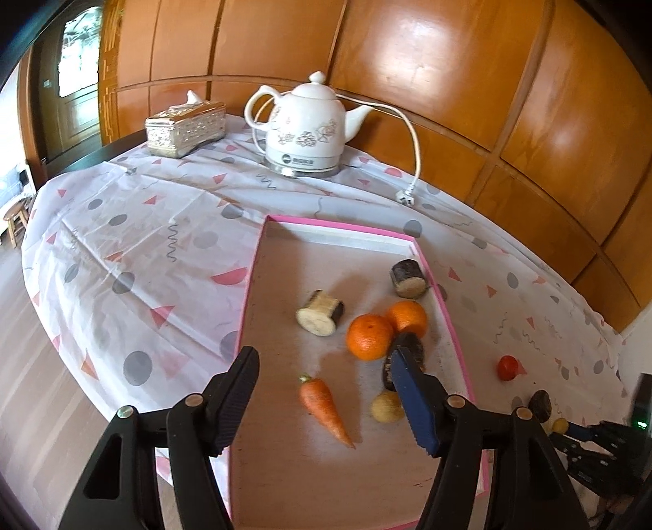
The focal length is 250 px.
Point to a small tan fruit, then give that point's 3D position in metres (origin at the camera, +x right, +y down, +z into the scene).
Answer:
(386, 407), at (0.045, 0.087, 0.159)

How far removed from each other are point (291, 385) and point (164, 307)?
135 mm

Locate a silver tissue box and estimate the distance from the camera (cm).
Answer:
(186, 126), 37.8 cm

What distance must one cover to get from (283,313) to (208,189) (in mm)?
245

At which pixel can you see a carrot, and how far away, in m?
[324, 408], 0.156 m

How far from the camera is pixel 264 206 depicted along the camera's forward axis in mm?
328

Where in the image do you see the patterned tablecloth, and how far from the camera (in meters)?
[135, 245], 0.237 meters

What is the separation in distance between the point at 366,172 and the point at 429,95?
0.22 m

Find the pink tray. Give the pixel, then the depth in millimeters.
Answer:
[325, 226], 283 millimeters

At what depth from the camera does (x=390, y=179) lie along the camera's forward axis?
18.26 inches

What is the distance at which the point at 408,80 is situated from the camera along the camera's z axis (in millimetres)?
344

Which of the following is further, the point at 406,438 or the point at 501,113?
the point at 501,113

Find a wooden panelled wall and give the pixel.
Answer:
(448, 82)

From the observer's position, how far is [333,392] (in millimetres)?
181

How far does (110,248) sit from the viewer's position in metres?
0.22

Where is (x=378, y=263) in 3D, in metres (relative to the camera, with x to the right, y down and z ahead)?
(0.065, -0.025, 0.290)

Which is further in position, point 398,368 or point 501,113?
point 501,113

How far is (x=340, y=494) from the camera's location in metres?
0.13

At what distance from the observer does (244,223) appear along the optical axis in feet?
0.98

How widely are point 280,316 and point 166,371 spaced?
0.364ft

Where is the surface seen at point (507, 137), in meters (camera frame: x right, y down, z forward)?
(0.359, -0.286, 0.326)

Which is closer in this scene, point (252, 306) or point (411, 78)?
point (252, 306)

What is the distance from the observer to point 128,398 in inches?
5.56
